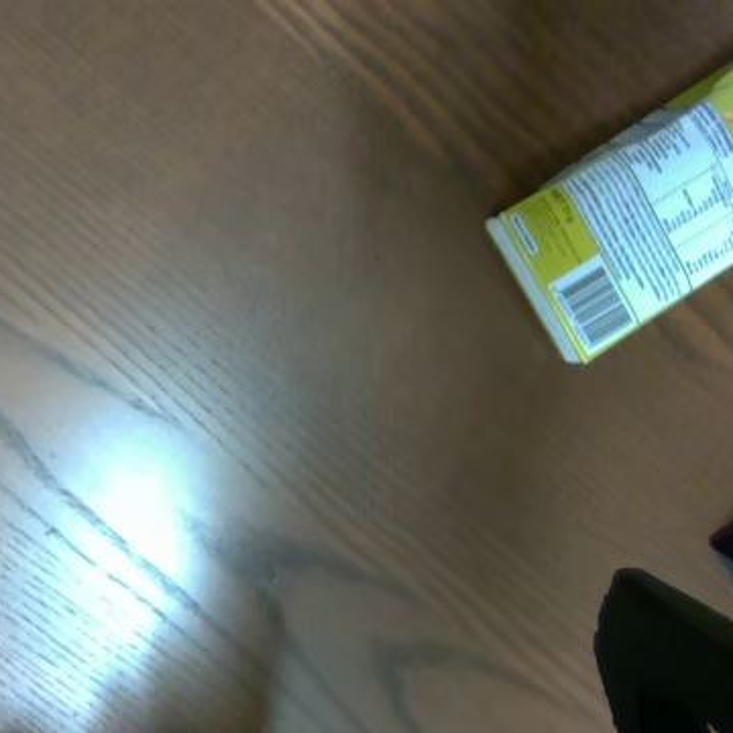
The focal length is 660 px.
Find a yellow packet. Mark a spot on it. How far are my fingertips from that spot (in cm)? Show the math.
Where the fingertips would meet: at (282, 602), depth ≈ 9.5 cm
Yellow packet: at (725, 170), depth ≈ 28.6 cm
Forward = object depth - fingertip depth = 28.6 - 9.5 = 19.1 cm
Right of the fingertips ≈ 19.2 cm
Down from the fingertips ≈ -12.0 cm
Distance = sqrt(forward^2 + right^2 + down^2) = sqrt(19.1^2 + 19.2^2 + (-12.0)^2) = 29.6 cm
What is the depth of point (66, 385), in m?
0.329
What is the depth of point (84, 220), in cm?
31.9
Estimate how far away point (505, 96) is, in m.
0.314
